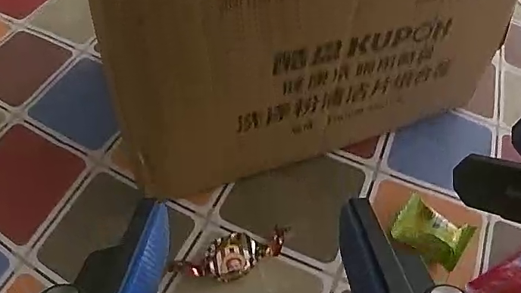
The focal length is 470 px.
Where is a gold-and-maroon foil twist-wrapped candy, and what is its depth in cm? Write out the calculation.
Position in the image: (231, 255)
Endpoints: (220, 236), (243, 276)
Apparent size = √((243 − 220)² + (276 − 236)²) = 46 px
Physical size ≈ 2.2 cm
Distance from the camera = focal length × physical size ÷ apparent size = 470 × 2.2 ÷ 46 = 22.5 cm
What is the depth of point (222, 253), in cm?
21.3
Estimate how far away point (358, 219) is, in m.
0.106
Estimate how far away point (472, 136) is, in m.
0.295
